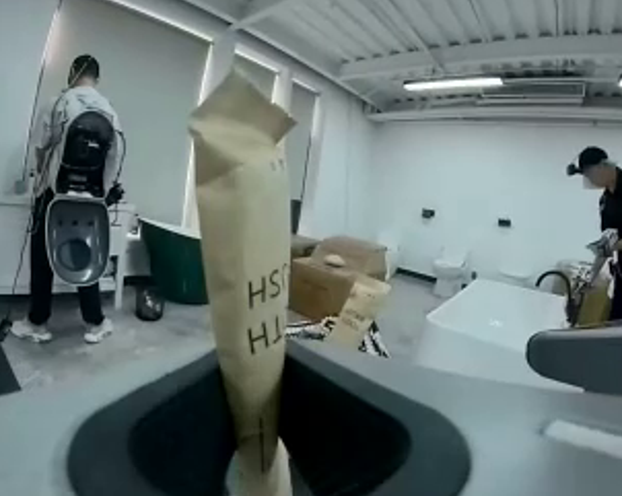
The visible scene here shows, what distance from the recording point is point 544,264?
3781mm

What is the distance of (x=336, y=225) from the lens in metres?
5.10

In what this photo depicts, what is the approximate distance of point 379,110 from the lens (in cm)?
490.2

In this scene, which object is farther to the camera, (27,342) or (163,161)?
(163,161)

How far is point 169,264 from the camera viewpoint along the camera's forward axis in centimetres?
235.4

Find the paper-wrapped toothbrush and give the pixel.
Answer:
[242, 266]

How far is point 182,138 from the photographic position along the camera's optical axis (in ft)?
9.19

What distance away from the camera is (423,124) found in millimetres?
4681

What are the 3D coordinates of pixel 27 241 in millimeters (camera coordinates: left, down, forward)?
(1759, 33, 1493)

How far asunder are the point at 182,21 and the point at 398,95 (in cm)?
357.9

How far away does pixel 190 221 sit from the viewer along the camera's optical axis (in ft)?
9.90

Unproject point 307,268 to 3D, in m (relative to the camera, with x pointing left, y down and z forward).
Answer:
(0.025, 0.183, 2.776)

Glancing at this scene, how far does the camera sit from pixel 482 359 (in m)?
1.34

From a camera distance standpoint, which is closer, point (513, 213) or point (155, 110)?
point (155, 110)

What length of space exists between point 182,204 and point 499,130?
14.145 feet

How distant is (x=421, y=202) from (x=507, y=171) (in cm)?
134.1

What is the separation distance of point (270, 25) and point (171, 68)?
122.2 cm

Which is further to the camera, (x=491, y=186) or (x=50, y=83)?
(x=491, y=186)
